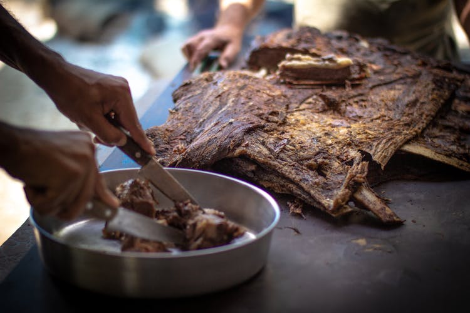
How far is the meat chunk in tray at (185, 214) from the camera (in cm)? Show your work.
Opposite edges: (115, 187), (240, 237)
Physical size ≈ 15.0 cm
Size in pixels = √((240 − 115)² + (237 − 187)²) = 135 px
Focal length ≈ 720 px
Depth = focal length × physical size ÷ size in pixels = 720 × 15.0 ÷ 135 = 80.0 cm
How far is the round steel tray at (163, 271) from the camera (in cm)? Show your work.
Opposite edges: (51, 273), (279, 206)
Physical size ≈ 23.7 cm
Size in pixels = √((279 − 51)² + (273 − 206)²) = 238 px
Depth = focal length × physical size ÷ size in pixels = 720 × 23.7 ÷ 238 = 71.7 cm
